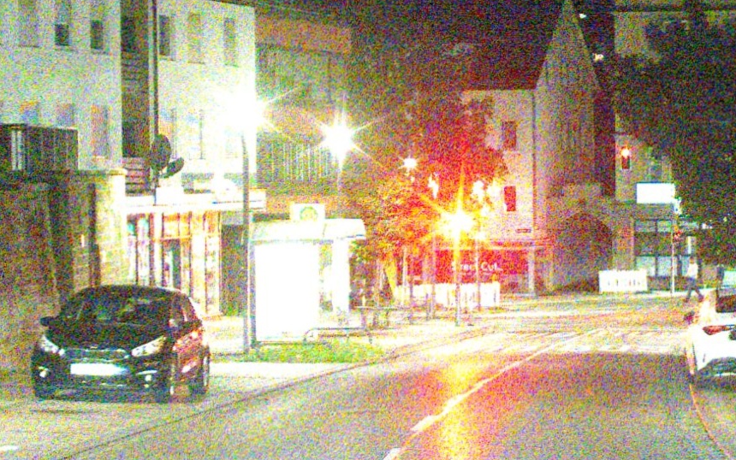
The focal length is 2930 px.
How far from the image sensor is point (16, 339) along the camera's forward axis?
45.0m

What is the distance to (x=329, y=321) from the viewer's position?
62.5 m

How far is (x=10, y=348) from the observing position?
4452 cm

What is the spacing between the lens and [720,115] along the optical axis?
5537 cm

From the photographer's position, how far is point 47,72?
3049 inches

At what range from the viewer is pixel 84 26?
79.8 meters

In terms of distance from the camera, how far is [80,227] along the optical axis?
51085 millimetres

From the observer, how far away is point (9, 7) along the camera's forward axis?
75244 millimetres

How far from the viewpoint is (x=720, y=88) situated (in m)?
55.2
